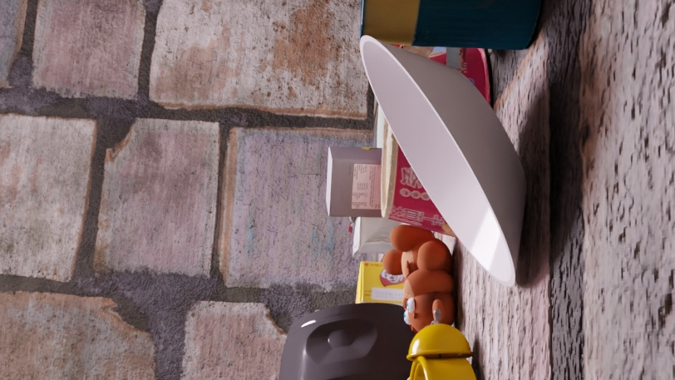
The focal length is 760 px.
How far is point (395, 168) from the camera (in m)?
0.625
